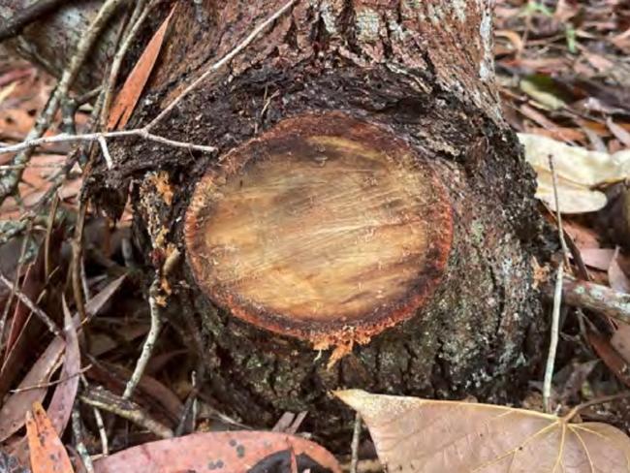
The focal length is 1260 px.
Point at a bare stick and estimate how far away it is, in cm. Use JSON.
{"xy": [556, 301], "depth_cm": 67.9}
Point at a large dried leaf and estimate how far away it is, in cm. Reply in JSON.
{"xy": [137, 79], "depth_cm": 69.9}
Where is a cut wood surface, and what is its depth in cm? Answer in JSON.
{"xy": [320, 230], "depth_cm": 60.5}
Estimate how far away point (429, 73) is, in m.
0.638
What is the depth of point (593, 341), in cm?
71.7
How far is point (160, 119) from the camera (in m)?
0.633
